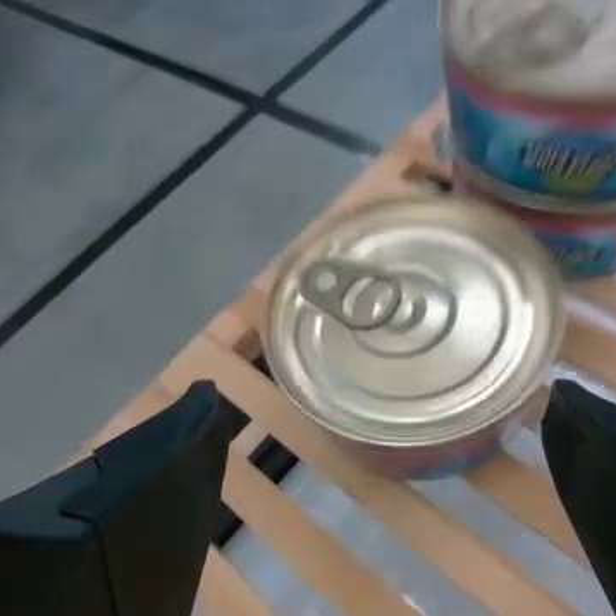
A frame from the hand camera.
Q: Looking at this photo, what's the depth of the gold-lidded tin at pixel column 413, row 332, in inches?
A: I'd estimate 5.7 in.
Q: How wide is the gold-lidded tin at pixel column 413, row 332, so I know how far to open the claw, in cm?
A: Best guess: 7.7 cm.
